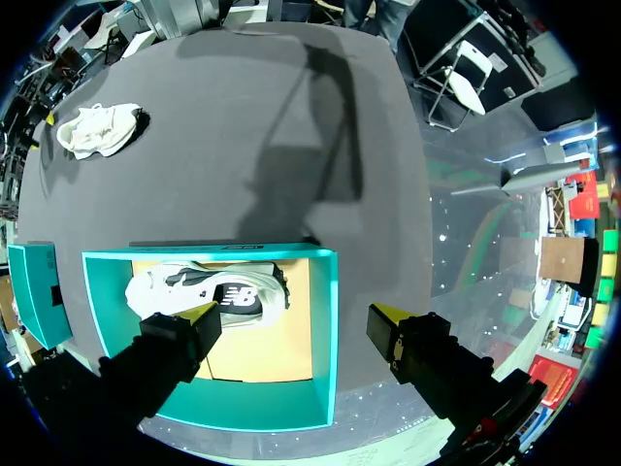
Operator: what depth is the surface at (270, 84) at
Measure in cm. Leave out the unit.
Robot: 34.8
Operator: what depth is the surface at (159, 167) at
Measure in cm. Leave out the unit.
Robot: 31.8
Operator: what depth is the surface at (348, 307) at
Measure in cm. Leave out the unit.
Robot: 37.0
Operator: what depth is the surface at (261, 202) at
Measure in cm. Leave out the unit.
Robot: 34.7
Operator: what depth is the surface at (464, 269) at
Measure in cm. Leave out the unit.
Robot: 132.6
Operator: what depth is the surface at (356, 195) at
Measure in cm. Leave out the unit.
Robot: 37.2
